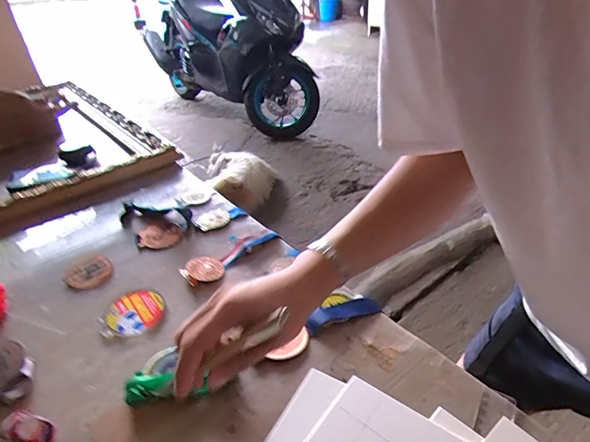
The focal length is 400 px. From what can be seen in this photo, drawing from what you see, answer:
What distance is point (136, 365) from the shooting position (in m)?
0.449

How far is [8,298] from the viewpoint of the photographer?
0.529 metres

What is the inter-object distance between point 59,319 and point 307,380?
33.3cm

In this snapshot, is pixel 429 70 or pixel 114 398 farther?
pixel 114 398

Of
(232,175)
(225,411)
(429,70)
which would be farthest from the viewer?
(232,175)

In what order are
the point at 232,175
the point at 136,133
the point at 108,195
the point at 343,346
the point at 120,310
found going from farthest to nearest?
the point at 232,175 → the point at 136,133 → the point at 108,195 → the point at 120,310 → the point at 343,346

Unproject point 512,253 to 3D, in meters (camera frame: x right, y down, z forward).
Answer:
(0.179, 0.027, 0.333)

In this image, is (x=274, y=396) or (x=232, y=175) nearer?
(x=274, y=396)

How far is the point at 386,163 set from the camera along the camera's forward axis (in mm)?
2456

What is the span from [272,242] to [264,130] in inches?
88.37

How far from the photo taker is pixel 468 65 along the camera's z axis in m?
0.270

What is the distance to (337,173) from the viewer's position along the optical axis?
2396mm

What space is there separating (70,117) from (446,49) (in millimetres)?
1038

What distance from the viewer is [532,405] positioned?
1.883 feet

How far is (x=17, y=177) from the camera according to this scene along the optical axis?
2.802 feet

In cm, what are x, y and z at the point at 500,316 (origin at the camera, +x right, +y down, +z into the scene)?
(28.4, 13.2, 56.1)

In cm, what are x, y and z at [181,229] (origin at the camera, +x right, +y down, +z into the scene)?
(-18.3, 1.4, 65.2)

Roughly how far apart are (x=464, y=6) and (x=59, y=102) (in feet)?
3.606

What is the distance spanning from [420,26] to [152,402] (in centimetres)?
41.7

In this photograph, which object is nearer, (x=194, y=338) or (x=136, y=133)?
(x=194, y=338)

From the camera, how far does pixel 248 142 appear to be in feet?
9.002

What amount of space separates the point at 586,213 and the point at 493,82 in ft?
0.326

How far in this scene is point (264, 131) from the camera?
2.754 meters
